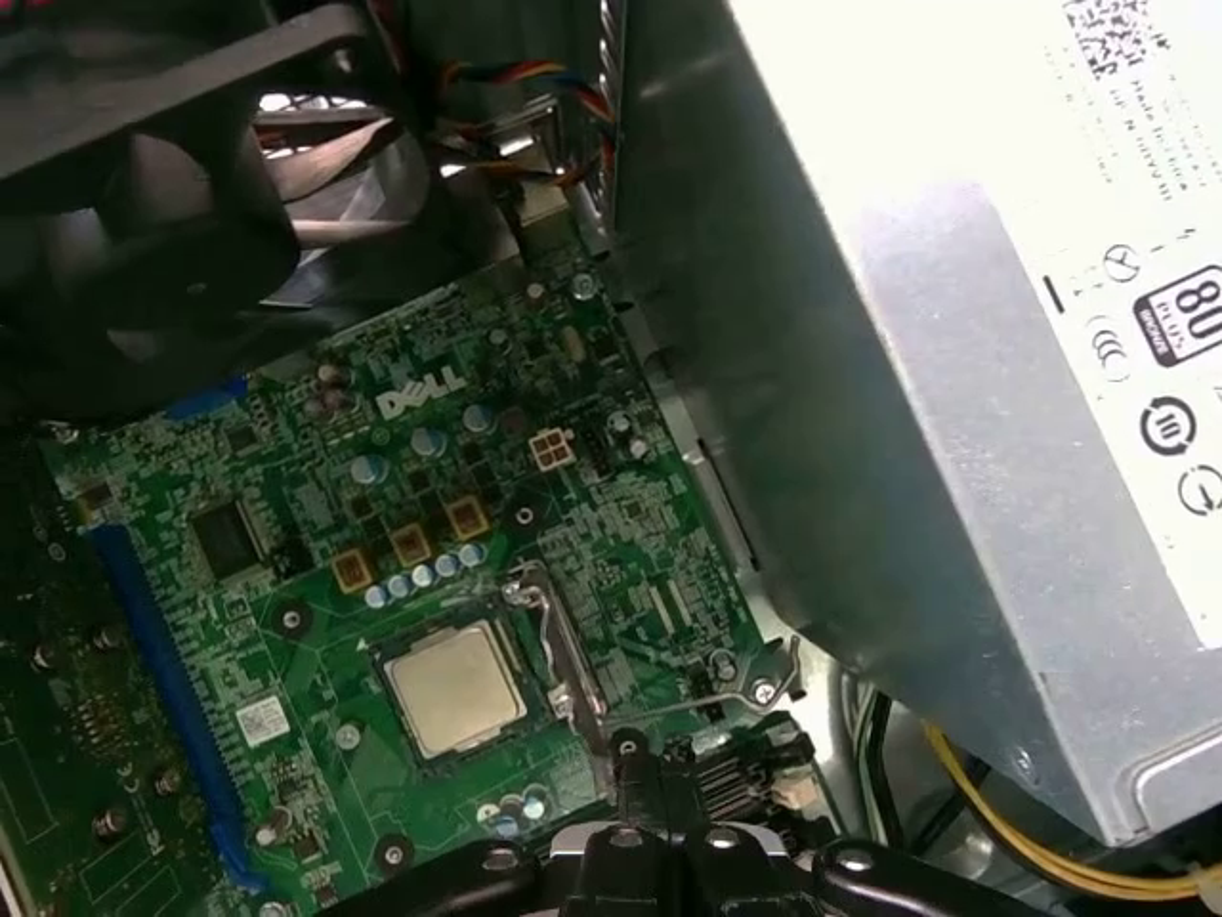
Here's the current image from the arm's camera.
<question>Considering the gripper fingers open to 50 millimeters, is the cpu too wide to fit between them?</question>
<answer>no</answer>
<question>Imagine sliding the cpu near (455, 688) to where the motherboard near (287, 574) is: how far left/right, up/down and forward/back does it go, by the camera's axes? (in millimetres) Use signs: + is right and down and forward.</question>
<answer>-50, -32, +3</answer>
